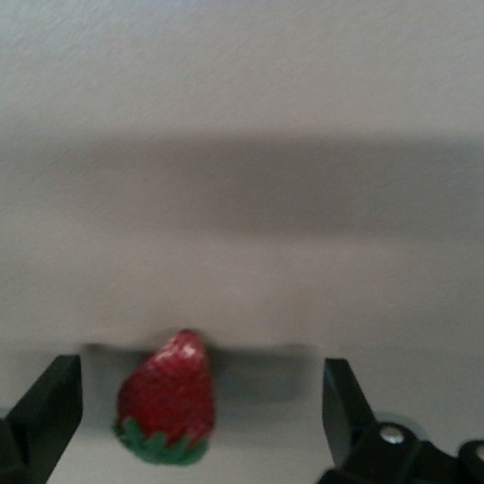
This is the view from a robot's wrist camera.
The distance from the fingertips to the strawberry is 27 millimeters.
